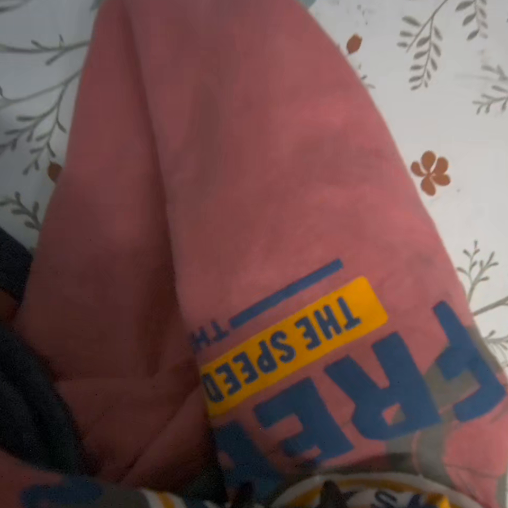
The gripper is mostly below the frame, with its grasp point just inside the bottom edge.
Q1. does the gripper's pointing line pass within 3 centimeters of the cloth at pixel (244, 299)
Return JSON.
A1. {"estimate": false}

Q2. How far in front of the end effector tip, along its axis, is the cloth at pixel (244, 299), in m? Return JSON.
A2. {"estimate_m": 0.015}

